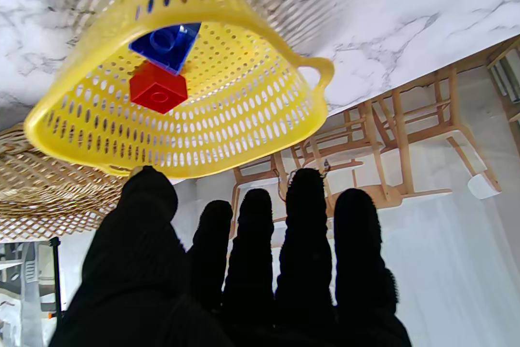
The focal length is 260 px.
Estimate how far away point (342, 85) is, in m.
0.279
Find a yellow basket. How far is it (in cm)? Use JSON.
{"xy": [253, 110], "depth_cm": 23.6}
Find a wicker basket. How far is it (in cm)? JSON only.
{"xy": [19, 201], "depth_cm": 40.4}
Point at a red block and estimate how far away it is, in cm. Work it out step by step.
Position in the image: (158, 89)
Edge pixels: (131, 78), (184, 100)
Span in the image = sqrt((184 - 131)^2 + (100 - 78)^2) = 57 px
Real span ≈ 4.3 cm
Distance from the camera = focal length * real span / span in the image = 260 * 4.3 / 57 = 19.6 cm
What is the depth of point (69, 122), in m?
0.177
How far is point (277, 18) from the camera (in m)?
0.183
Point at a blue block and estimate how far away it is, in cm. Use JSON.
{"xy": [164, 46], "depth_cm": 16.1}
